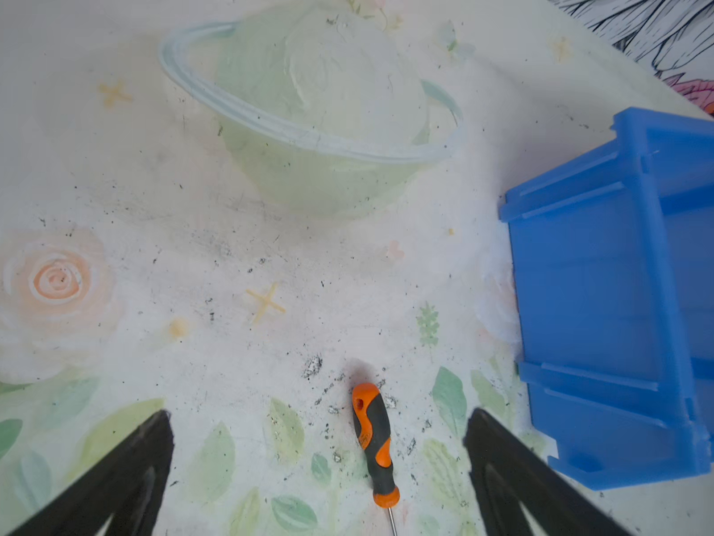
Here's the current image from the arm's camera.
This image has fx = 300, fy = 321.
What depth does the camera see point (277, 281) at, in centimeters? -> 22.8 cm, roughly.
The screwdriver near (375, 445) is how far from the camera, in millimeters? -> Depth: 217 mm.
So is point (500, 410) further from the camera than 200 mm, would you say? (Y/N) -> Y.
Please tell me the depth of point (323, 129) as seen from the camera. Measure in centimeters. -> Roughly 25.6 cm.
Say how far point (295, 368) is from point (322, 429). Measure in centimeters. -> approx 4.7 cm
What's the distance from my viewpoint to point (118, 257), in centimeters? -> Point (118, 257) sits about 19.1 cm away.
